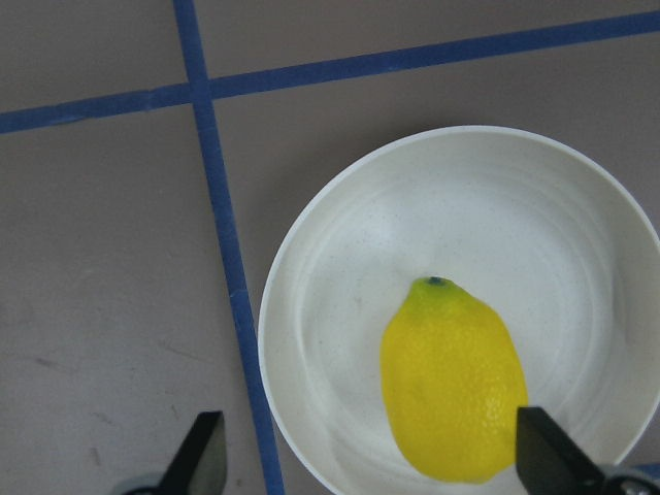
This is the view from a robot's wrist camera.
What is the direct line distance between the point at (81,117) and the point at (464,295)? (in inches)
7.9
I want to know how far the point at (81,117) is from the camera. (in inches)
9.2
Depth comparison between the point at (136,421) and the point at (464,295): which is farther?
point at (136,421)
